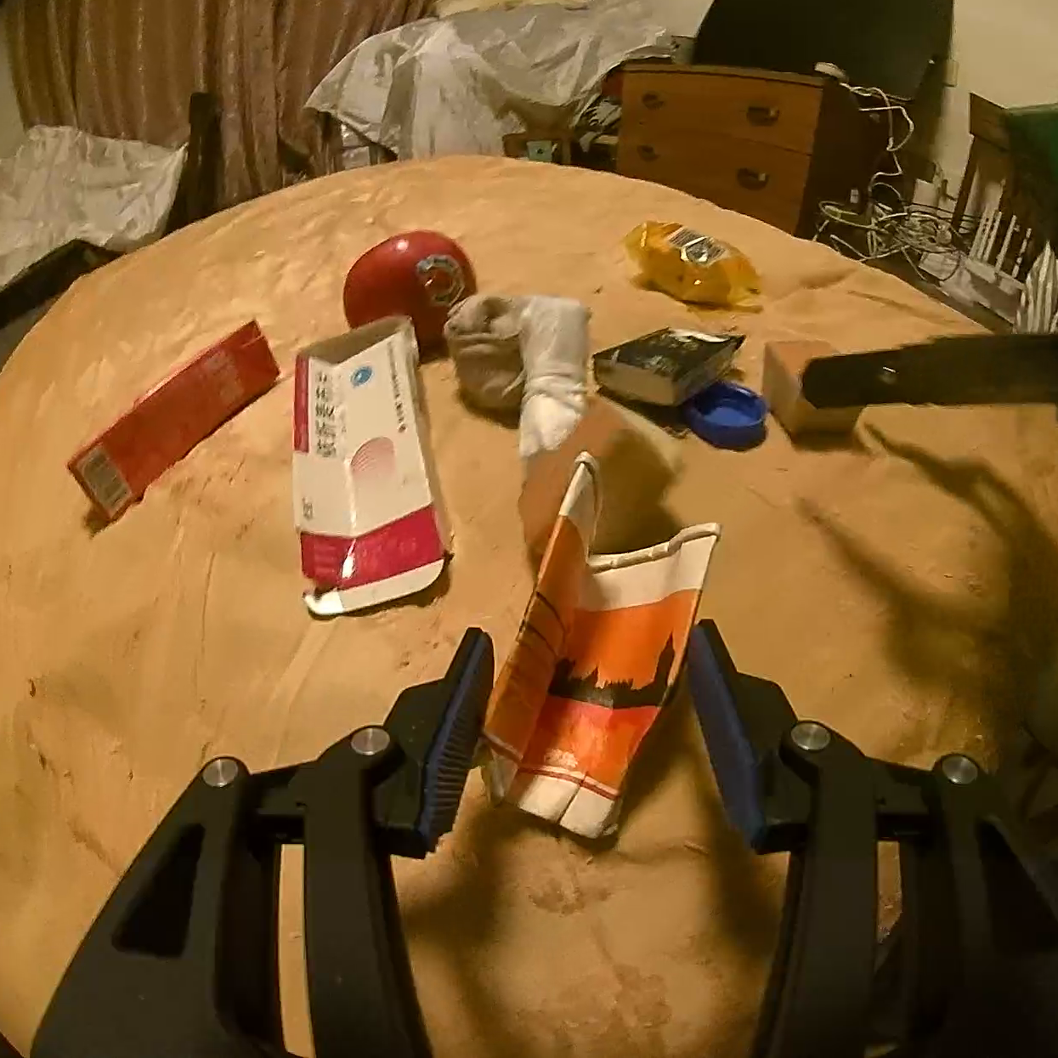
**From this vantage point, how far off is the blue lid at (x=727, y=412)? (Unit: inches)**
9.3 in.

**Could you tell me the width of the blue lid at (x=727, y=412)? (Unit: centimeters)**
4.0 cm.

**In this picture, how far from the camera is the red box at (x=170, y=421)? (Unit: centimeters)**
19.5 cm.

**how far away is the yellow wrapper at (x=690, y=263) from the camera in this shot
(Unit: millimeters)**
311 mm.

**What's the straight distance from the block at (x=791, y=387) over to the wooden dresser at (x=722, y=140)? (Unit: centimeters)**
133.4 cm.

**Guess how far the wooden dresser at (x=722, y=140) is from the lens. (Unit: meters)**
1.116 m.

